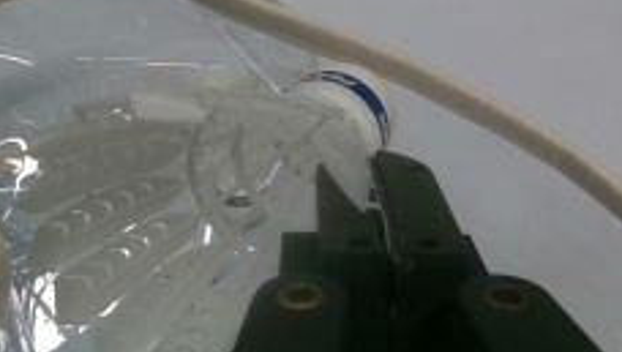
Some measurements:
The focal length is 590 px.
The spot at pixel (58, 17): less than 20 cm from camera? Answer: No
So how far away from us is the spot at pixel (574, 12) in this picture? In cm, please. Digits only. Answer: 42.9
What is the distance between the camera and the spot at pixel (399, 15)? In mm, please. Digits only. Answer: 393
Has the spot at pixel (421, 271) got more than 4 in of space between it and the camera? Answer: No
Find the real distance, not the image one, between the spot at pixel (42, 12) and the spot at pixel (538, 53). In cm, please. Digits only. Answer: 32.0
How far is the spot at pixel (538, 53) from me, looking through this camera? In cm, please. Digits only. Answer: 41.0
